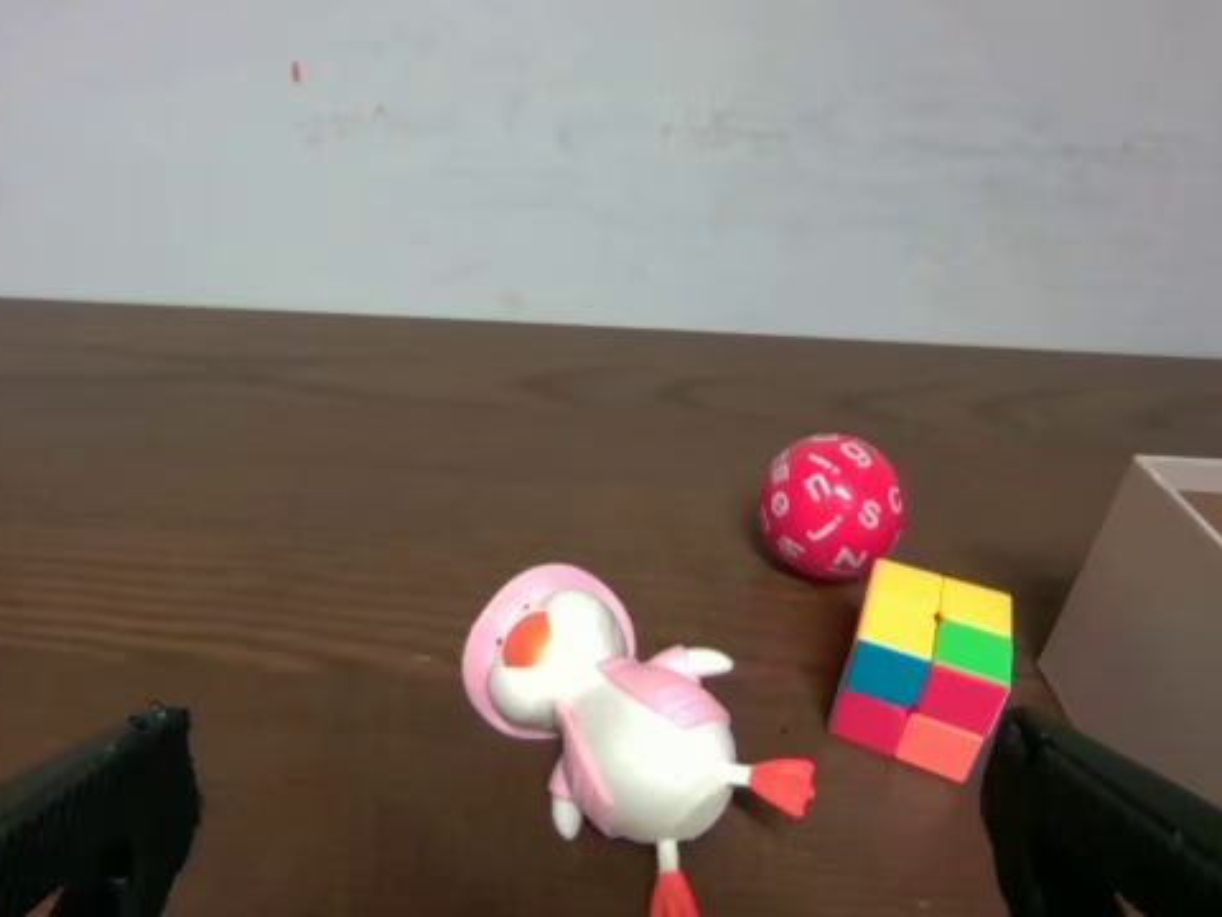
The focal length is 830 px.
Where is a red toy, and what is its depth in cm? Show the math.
Location: (831, 500)
Edges: (759, 505), (902, 505)
Span in the image = 902 - 759 = 143 px
Physical span ~ 5.9 cm
Distance from the camera = focal length * physical span / span in the image = 830 * 5.9 / 143 = 34.2 cm
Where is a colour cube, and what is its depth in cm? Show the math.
Location: (920, 699)
Edges: (903, 759), (954, 583)
Span in the image = sqrt((954 - 903)**2 + (759 - 583)**2) = 183 px
Physical span ~ 6.5 cm
Distance from the camera = focal length * physical span / span in the image = 830 * 6.5 / 183 = 29.5 cm
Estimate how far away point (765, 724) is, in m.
0.31
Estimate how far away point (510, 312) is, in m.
0.60
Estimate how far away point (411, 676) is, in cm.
32.0
